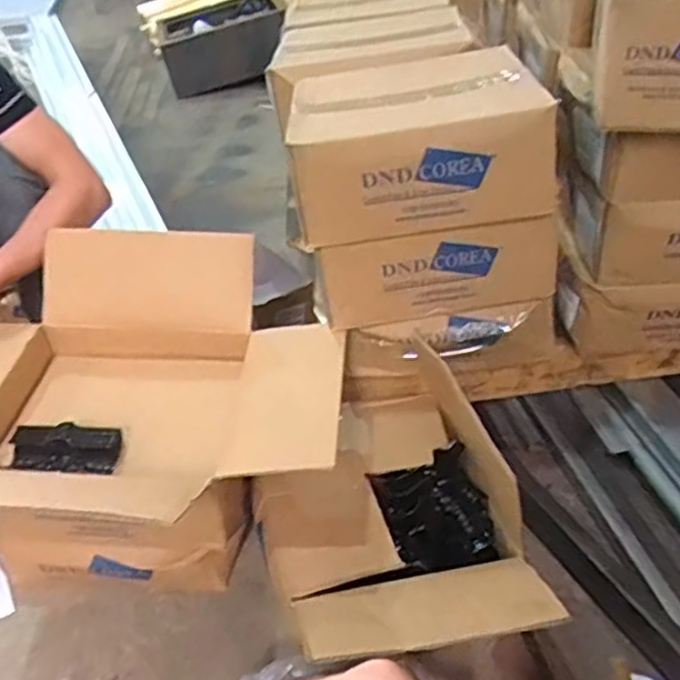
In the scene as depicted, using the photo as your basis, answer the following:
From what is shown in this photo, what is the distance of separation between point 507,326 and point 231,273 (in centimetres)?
38.8

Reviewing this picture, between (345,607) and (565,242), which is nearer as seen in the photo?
(345,607)

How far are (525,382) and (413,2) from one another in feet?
2.345

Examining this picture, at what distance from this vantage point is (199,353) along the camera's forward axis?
1.000 m

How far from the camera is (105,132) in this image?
5.850 ft

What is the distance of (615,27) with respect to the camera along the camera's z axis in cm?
72.9

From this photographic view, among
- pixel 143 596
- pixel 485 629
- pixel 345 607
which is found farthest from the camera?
pixel 143 596

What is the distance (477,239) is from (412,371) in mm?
241

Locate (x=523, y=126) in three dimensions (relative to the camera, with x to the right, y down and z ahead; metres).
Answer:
(0.204, -0.237, 0.789)

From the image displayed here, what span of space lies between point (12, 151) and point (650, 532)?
1048 millimetres

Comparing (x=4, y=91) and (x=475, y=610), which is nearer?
(x=475, y=610)

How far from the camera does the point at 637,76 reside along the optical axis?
74.0 cm

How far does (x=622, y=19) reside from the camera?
72.1 cm

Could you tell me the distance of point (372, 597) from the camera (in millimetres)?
763

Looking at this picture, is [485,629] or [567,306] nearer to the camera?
[485,629]

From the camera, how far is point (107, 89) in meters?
2.684

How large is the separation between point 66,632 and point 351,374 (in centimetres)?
51.3

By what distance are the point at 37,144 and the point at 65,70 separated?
55.24 inches

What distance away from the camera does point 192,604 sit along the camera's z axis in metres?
0.946

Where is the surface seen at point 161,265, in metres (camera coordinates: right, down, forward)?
(-0.251, -0.104, 0.999)

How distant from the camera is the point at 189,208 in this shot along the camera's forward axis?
201.9 cm

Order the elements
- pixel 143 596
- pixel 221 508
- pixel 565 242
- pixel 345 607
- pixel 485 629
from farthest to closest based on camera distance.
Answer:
pixel 565 242
pixel 143 596
pixel 221 508
pixel 345 607
pixel 485 629

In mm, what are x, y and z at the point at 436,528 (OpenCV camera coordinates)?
(123, 239, 899)
